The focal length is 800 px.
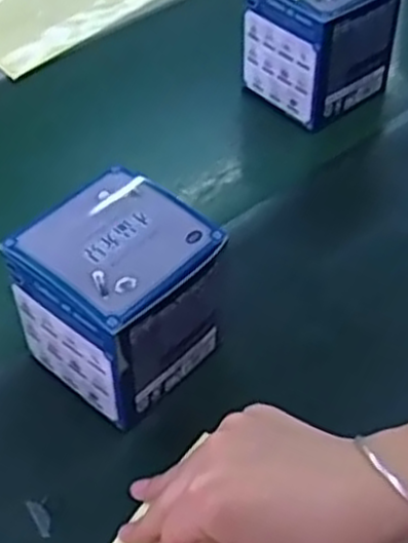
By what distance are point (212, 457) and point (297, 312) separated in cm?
19.0

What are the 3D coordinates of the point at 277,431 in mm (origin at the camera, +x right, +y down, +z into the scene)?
(32, 69, 342)

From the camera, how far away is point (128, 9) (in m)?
0.704

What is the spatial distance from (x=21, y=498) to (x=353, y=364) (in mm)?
209

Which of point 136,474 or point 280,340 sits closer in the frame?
point 136,474

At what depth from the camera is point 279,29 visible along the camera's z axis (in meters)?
0.568

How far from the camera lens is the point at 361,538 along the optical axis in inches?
12.49

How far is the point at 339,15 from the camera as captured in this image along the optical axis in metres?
0.538

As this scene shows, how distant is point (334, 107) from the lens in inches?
23.49

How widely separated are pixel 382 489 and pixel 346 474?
15 millimetres

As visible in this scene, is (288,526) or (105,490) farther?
(105,490)

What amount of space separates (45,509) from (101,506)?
2.9cm

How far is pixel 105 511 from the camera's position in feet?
1.286

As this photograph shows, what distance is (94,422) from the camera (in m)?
0.426

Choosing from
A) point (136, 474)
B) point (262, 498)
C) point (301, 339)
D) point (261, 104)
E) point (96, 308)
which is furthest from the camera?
point (261, 104)

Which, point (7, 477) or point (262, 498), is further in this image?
point (7, 477)

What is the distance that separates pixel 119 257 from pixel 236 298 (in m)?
0.135

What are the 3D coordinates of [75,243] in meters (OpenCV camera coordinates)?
(-0.062, -0.013, 0.386)

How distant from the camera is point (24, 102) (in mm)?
686

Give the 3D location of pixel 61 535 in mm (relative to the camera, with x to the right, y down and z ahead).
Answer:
(-70, 130, 386)

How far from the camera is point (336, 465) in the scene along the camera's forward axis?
0.326 metres

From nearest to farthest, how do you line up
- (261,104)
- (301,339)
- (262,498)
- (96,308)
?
(262,498)
(96,308)
(301,339)
(261,104)

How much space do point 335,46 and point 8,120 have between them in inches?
11.33
